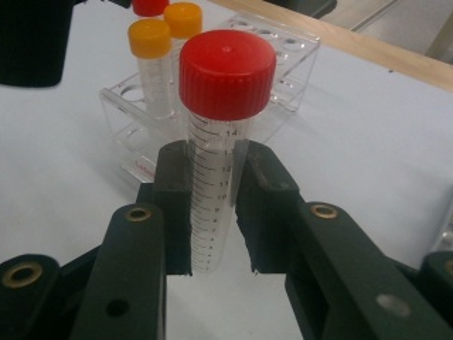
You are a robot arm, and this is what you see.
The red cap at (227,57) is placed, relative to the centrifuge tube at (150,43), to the right in this shot.
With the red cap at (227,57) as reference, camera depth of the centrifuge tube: farther.
